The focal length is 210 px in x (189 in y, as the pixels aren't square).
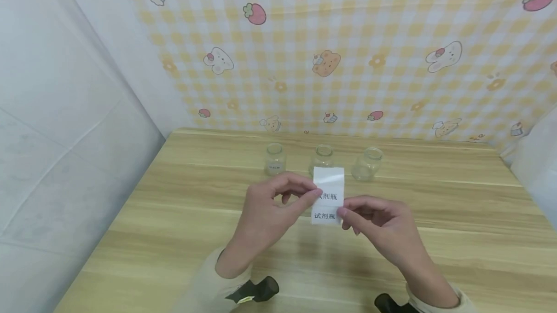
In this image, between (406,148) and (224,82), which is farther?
(406,148)

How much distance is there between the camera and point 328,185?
0.297m

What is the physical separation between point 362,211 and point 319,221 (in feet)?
0.224

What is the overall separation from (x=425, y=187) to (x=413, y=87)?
279 mm

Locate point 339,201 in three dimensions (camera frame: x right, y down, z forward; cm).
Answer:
(8.3, 6.8, 29.2)

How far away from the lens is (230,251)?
0.268 metres

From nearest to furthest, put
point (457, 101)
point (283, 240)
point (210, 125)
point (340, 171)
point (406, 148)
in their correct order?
point (340, 171) < point (283, 240) < point (457, 101) < point (406, 148) < point (210, 125)

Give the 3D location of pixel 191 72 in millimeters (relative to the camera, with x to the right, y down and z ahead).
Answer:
(-223, -241, 548)

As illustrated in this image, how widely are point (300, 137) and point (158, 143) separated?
0.460m

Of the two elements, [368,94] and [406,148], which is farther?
[406,148]

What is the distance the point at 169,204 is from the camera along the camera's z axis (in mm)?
533

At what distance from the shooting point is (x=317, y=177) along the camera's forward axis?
30.3cm

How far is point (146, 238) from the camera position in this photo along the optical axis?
0.480 meters

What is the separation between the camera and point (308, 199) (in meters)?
0.279

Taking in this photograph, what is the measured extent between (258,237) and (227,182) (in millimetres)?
343

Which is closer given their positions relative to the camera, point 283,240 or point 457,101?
point 283,240

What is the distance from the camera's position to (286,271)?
42.7 centimetres

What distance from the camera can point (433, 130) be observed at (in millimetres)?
623

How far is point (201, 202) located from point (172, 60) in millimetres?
395

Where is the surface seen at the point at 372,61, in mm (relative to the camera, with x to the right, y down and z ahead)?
(219, -245, 494)

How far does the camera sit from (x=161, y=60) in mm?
528

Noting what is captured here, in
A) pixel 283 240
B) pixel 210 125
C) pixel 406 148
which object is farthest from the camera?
pixel 210 125

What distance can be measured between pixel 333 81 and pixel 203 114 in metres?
0.398
